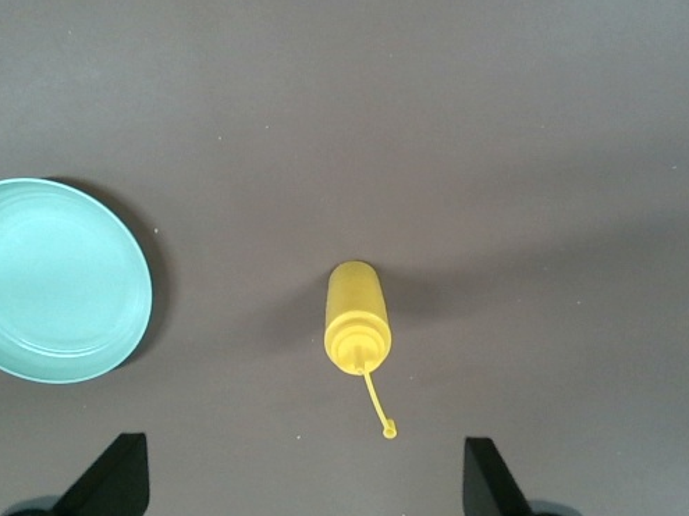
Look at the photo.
**Question:** Distance of the spot at <359, 253> relative to the spot at <672, 221>, in meters? Roughly is fine. Number only.
**Answer:** 0.29

**Question:** Need depth of the spot at <238, 114> from the camera. Report lengths in meters. Roughly is fine. Number only.
**Answer:** 0.47

**Question:** please estimate depth for the spot at <128, 366>
Report lengths in meters. Roughly is fine. Number only.
**Answer:** 0.54

**Question:** Report the depth value at the spot at <672, 221>. Report lengths in meters. Roughly is fine. Number only.
**Answer:** 0.50

**Question:** How far away does the spot at <359, 253> sit from the point where this was shot, in meters? Roughly is fine. Number only.
**Answer:** 0.51

**Question:** What's the camera's distance to the spot at <415, 353>, in meters? Roughly is fine. Number only.
**Answer:** 0.54

**Question:** Please report the distance between the lens and the spot at <112, 271>. Report lengths in meters. Roughly is fine. Number only.
**Answer:** 0.50

